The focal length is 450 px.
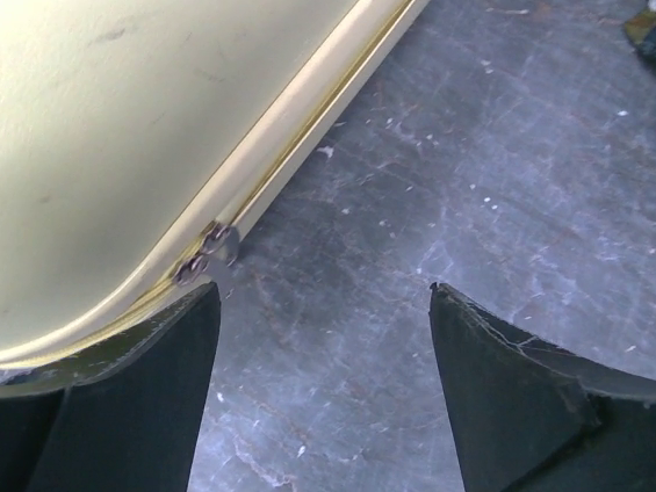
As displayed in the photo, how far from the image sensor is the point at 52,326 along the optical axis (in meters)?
0.148

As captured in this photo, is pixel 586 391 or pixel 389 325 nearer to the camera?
pixel 586 391

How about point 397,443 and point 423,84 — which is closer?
point 397,443

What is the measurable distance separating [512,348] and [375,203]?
9.05 inches

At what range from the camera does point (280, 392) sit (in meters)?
0.285

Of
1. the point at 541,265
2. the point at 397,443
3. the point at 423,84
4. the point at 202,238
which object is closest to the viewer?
the point at 202,238

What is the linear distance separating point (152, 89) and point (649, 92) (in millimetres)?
380

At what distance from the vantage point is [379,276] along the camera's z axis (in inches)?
11.97

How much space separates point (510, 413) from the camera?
0.086 m

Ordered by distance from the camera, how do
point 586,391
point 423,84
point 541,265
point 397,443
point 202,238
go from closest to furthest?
point 586,391
point 202,238
point 397,443
point 541,265
point 423,84

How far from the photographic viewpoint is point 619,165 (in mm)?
329

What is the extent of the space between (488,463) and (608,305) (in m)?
0.261

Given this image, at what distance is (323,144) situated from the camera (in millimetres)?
323

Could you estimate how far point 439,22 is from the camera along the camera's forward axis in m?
0.350

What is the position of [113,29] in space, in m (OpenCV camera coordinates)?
(-0.050, -0.050, 0.104)

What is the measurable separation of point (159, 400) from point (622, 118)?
378 mm

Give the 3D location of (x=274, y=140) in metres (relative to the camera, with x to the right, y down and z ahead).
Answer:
(-0.021, -0.042, 0.179)

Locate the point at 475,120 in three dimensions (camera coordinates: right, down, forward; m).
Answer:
(0.109, -0.093, 0.333)

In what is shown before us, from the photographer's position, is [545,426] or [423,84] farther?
[423,84]

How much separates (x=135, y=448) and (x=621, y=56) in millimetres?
421

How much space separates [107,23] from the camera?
0.103 m

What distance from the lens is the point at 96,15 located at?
10.1 centimetres

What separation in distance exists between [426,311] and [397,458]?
0.093 m
